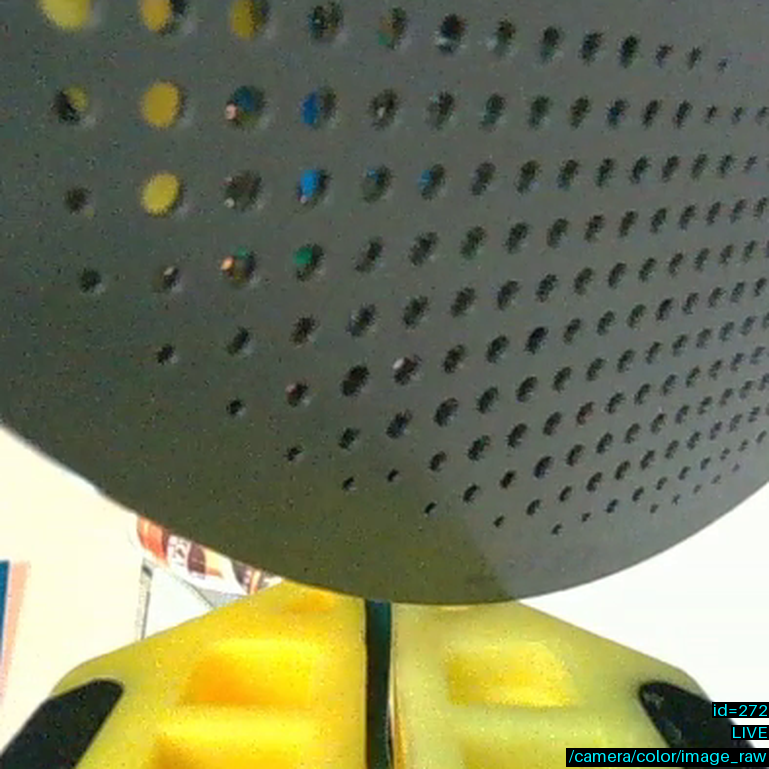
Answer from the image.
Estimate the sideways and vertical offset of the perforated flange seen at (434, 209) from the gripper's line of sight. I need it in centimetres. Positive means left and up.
(-0.3, +5.5)
